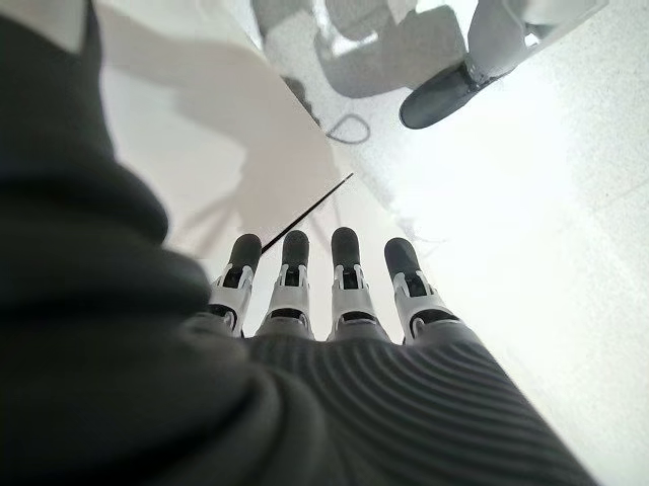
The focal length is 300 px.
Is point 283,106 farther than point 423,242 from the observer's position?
No

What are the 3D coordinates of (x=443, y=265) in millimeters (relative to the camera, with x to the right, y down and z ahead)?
(263, 40, 547)

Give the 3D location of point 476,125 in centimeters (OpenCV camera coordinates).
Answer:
(28.0, -18.8, 47.6)

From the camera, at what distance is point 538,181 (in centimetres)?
47.2

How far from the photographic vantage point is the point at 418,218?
0.539 meters

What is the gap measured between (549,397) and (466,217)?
378mm

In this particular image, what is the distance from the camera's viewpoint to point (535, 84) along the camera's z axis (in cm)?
43.8

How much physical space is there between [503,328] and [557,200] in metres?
0.236

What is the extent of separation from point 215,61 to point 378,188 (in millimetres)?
348

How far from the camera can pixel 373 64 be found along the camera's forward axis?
19.41 inches

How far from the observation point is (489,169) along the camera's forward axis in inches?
19.19

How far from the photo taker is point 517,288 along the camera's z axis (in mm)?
521

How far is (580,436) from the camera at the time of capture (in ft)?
1.807

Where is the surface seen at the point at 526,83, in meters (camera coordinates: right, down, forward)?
(0.336, -0.236, 0.441)

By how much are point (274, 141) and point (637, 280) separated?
23.98 inches

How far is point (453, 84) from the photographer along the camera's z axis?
0.440 meters

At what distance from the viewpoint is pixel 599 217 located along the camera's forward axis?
460 millimetres

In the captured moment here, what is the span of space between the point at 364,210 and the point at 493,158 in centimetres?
25.9

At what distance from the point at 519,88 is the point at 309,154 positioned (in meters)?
0.353
